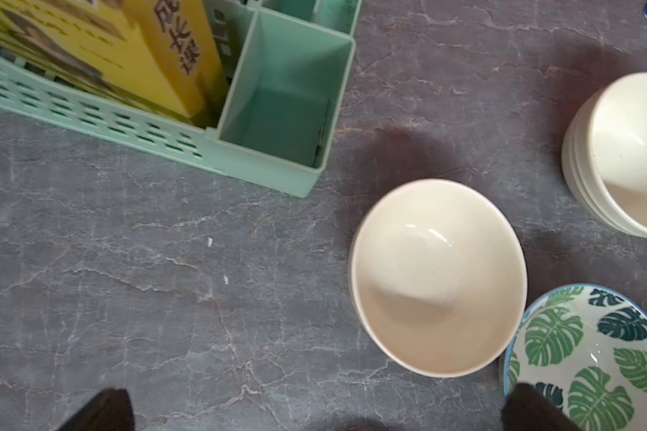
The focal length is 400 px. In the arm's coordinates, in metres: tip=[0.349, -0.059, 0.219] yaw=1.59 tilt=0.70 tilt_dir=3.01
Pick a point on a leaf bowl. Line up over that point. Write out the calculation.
Leaf bowl: pixel (588, 350)
Going straight down, the gripper lands at: (281, 318)
Offset right in the image ≈ 0.233 m
Offset up in the image ≈ -0.025 m
Image right, in the arm's axes = (cos(yaw), sin(yaw)) = (cos(1.59), sin(1.59)) = (-0.019, 1.000)
Image up, in the arm's axes = (-sin(yaw), cos(yaw)) = (-1.000, -0.019)
Move = offset right × image right + offset up × image up = 0.233 × (-0.019, 1.000) + (-0.025) × (-1.000, -0.019) = (0.021, 0.233) m
New position = tip + move = (0.349, -0.059) + (0.021, 0.233) = (0.370, 0.174) m
Distance to move = √(0.021² + 0.233²) = 0.234 m
Already lined up (within 0.02 m)? 0.234 ≥ 0.02, so no
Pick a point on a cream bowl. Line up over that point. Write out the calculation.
Cream bowl: pixel (437, 273)
Going straight down, the gripper lands at: (281, 318)
Offset right in the image ≈ 0.117 m
Offset up in the image ≈ 0.030 m
Image right, in the arm's axes = (cos(yaw), sin(yaw)) = (cos(1.59), sin(1.59)) = (-0.019, 1.000)
Image up, in the arm's axes = (-sin(yaw), cos(yaw)) = (-1.000, -0.019)
Move = offset right × image right + offset up × image up = 0.117 × (-0.019, 1.000) + 0.030 × (-1.000, -0.019) = (-0.032, 0.116) m
New position = tip + move = (0.349, -0.059) + (-0.032, 0.116) = (0.317, 0.057) m
Distance to move = √((-0.032)² + 0.116²) = 0.120 m
Already lined up (within 0.02 m)? 0.120 ≥ 0.02, so no
